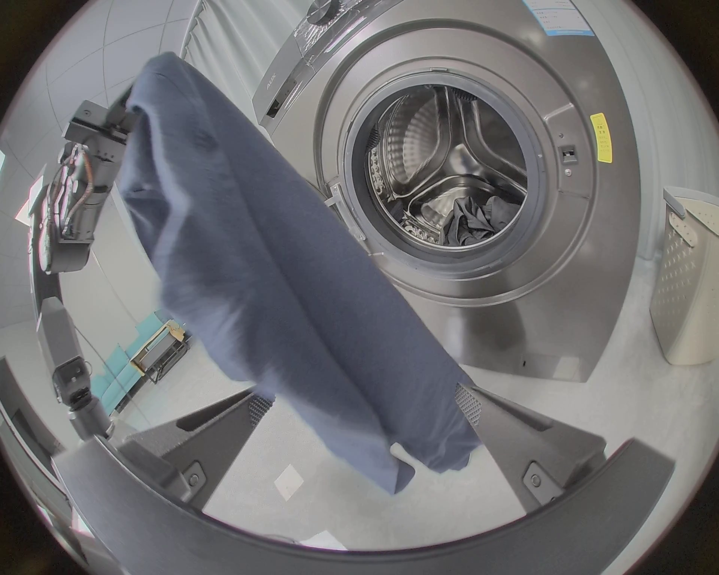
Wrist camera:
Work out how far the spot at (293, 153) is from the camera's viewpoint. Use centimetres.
The camera is 36.0 cm from the spot at (293, 153).

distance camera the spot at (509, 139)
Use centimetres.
The camera is 32.2 cm from the spot at (509, 139).

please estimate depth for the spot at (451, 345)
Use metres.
Looks like 0.449 m.

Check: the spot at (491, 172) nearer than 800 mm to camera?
yes

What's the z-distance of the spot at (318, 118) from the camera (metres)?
It's roughly 0.276 m from the lens.

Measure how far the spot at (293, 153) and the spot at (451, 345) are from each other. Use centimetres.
Close to 58.4 cm.

